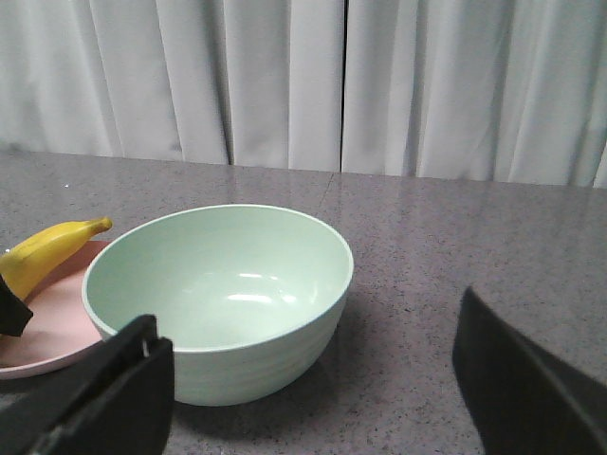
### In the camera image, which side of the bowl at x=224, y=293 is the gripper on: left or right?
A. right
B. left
A. right

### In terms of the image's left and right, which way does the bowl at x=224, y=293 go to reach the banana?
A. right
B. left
B. left

